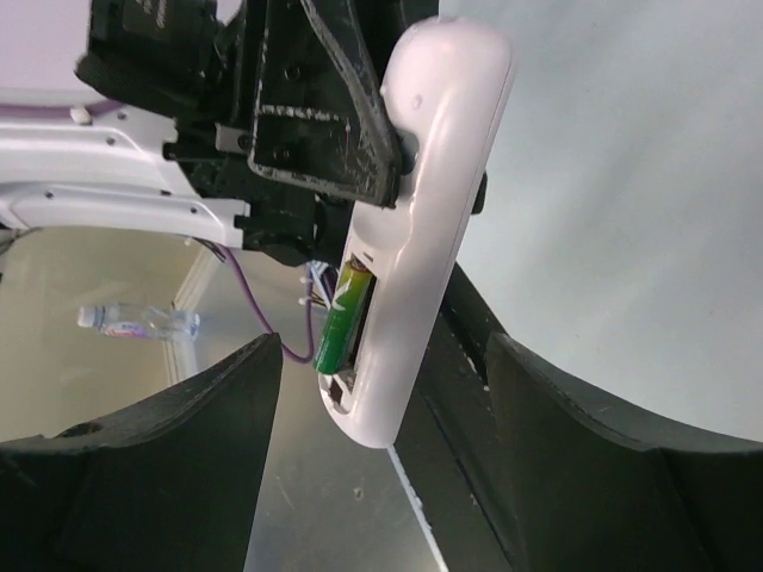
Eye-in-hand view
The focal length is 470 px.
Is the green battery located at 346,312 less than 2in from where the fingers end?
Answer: yes
